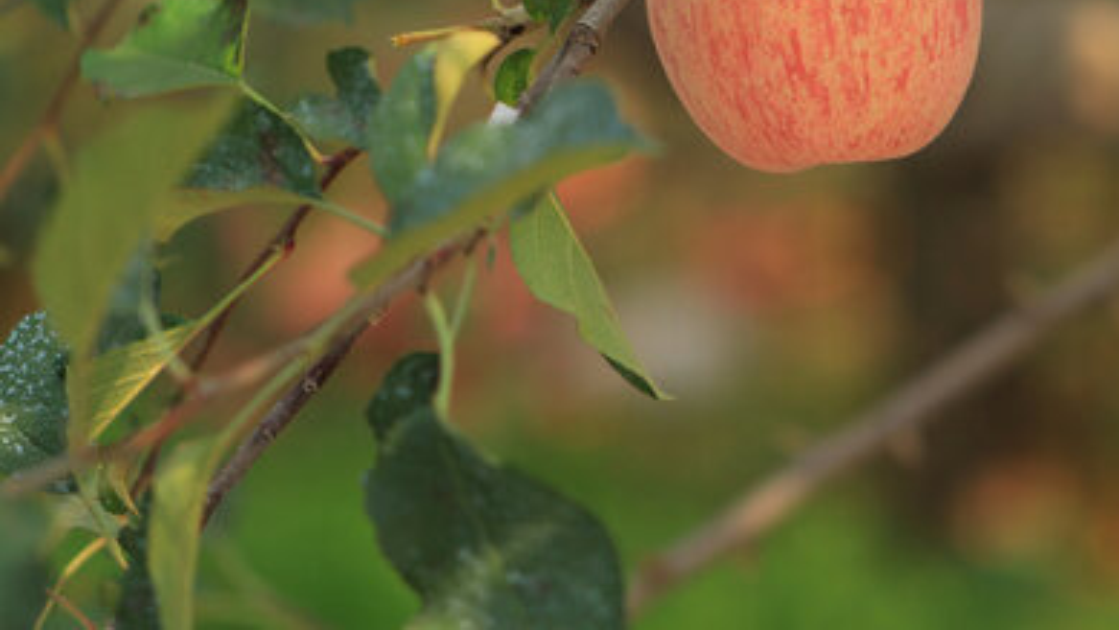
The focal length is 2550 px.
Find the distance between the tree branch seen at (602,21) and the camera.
58.7 cm.

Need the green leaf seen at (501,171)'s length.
6.0 cm.

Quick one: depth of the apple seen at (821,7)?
66.9 cm.

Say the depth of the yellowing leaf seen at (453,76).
55.8 cm.

